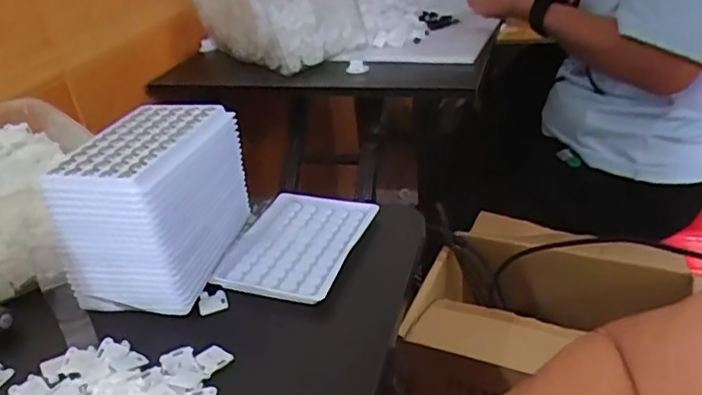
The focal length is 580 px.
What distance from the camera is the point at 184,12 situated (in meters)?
0.92

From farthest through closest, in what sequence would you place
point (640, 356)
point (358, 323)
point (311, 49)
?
point (311, 49)
point (358, 323)
point (640, 356)

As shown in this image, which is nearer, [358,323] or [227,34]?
[358,323]

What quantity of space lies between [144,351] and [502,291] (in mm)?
446

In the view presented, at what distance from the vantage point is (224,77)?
3.298 feet

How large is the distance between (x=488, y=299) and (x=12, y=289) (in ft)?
1.66

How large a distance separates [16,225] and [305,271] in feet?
0.76

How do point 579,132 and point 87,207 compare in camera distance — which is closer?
point 87,207

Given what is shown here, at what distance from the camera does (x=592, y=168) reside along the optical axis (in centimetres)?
87.0

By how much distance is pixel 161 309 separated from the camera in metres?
0.43

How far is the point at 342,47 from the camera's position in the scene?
864 mm

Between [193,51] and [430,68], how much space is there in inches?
15.88

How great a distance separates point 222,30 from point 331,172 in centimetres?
29.3

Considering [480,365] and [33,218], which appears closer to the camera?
[33,218]

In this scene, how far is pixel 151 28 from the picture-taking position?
0.96 metres

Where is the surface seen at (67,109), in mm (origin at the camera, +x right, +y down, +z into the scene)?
(-378, -118, 778)

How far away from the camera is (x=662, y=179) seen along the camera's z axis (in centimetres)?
84.9

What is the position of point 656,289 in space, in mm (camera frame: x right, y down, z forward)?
(363, 109, 693)

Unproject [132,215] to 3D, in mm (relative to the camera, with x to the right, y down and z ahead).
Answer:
(-146, 12, 390)

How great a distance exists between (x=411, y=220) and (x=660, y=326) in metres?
0.24

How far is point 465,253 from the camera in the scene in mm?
691

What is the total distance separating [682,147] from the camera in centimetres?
84.0

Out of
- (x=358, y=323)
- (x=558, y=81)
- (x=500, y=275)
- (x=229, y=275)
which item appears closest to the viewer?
(x=229, y=275)
